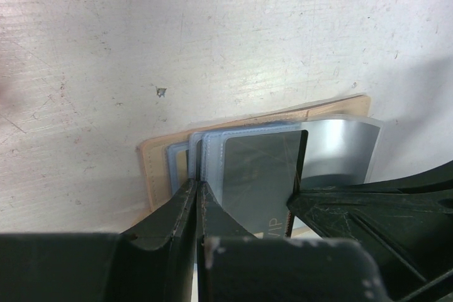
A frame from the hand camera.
Q: Which lateral side of the silvery card @ [340, 148], as seen in the photo, are the fingertips on?
A: left
Q: Along the image's horizontal axis, which side of the credit cards @ [280, 154] do the jaws fall on?
A: left
Q: right or left: where does the plastic sleeves @ [211, 141] have to go to get to the silvery card @ [340, 148]?
A: right
Q: Is the card holder @ [153, 170] too far for the gripper's fingertips, given they can travel 2 inches at most? Return a boolean.
A: false
Q: With the dark grey card @ [255, 176] as reference, answer right or left: where is the silvery card @ [340, 148] in the image?
A: right
Q: Will moving the gripper forward by 4 inches undershoot the silvery card @ [340, 148] at the fingertips? Return a boolean.
A: false
